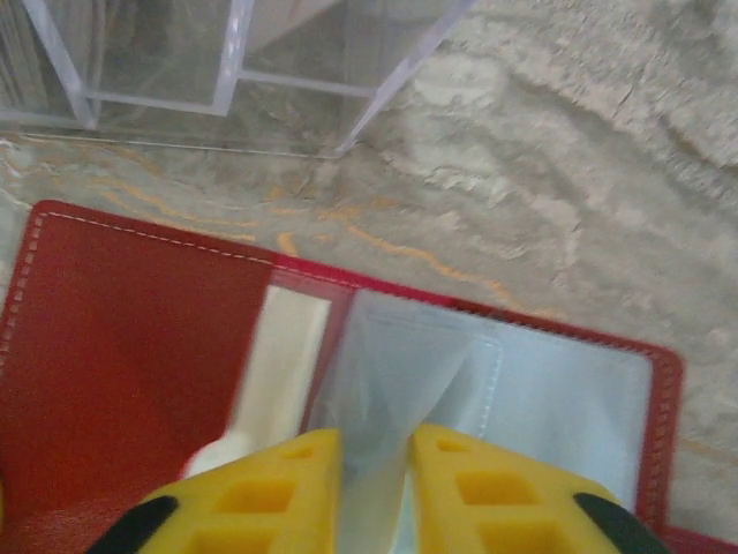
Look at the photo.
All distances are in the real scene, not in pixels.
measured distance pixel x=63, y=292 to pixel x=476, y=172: 103 millimeters
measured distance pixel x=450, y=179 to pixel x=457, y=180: 2 millimeters
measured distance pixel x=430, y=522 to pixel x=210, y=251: 75 millimeters
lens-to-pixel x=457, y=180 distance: 114 millimeters
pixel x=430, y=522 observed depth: 64 millimeters
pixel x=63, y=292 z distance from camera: 104 millimeters
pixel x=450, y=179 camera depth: 114 millimeters
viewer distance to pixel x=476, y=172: 114 millimeters
